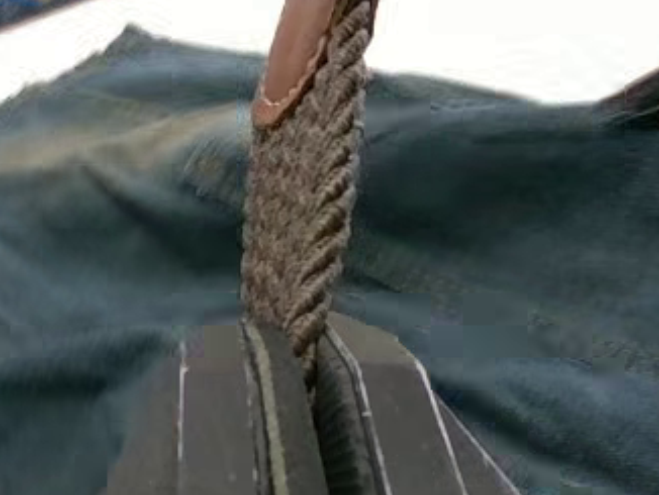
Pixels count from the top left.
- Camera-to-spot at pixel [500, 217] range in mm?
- Around 266mm.
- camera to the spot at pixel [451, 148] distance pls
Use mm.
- Around 274mm.
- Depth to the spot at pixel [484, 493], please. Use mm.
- Around 64mm.
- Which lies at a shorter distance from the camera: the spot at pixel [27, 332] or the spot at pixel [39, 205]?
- The spot at pixel [27, 332].
